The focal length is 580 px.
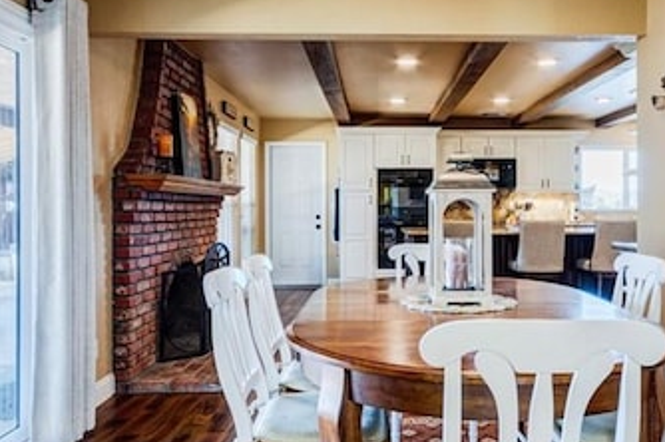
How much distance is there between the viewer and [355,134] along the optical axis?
735 centimetres

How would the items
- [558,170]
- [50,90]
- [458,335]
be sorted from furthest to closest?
[558,170] > [50,90] > [458,335]

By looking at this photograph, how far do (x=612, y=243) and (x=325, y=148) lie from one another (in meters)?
4.00

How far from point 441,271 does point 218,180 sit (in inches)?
142

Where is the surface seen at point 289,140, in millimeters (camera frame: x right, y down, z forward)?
(-532, -1093, 7985)

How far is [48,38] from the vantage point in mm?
2872

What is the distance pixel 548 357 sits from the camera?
3.48ft

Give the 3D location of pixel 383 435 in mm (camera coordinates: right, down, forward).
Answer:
(159, 632, 1742)

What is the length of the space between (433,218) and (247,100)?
5.00m

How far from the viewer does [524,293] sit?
2.33m

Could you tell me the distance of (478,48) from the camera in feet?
12.6

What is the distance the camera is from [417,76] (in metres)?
5.18

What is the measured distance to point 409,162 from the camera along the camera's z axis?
7.28 meters

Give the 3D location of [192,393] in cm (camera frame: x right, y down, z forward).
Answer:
(-81, 103, 367)

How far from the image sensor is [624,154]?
754cm

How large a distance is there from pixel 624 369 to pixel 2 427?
2.80 meters

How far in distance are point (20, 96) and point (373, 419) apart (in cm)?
230

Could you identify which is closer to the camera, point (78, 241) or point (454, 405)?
point (454, 405)

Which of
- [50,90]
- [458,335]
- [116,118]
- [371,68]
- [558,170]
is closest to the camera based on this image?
[458,335]

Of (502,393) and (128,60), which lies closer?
(502,393)

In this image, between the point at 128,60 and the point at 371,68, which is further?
the point at 371,68

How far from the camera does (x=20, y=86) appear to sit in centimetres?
296

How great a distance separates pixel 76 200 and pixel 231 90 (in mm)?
3380
